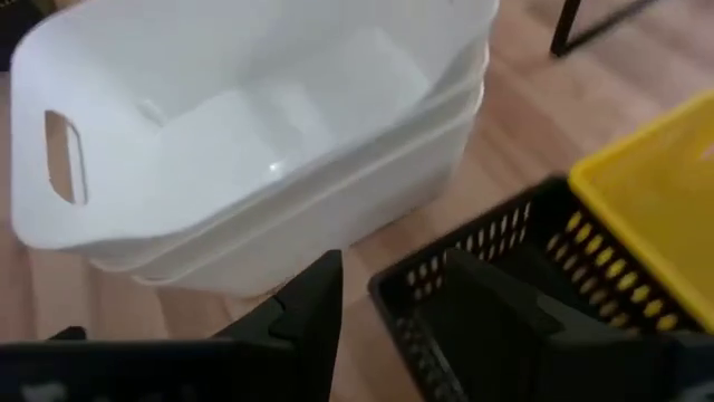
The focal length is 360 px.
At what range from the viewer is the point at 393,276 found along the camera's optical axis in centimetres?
17.6

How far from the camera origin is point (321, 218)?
0.599 feet

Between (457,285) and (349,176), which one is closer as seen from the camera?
(457,285)

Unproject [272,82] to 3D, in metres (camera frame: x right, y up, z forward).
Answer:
(-0.068, 0.088, 0.263)

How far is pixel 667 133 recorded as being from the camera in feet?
0.607

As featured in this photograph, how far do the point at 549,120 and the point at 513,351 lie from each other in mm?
232

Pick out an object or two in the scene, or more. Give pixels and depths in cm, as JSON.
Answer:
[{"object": "black grid basket", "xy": [407, 293], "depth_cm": 19.7}]

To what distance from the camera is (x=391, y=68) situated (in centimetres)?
27.4

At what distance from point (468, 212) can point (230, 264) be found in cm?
14.9

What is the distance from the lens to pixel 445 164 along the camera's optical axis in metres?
0.203

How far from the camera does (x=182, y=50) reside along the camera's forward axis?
0.221 meters

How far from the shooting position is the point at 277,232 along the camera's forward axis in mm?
173

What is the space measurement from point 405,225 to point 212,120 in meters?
0.151

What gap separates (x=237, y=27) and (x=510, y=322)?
0.769 feet

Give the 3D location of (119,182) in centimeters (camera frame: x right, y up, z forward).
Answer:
(-14.1, 1.2, 20.6)

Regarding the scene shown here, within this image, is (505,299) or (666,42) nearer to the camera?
(505,299)

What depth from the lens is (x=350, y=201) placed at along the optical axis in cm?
18.3

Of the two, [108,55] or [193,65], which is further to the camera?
[193,65]
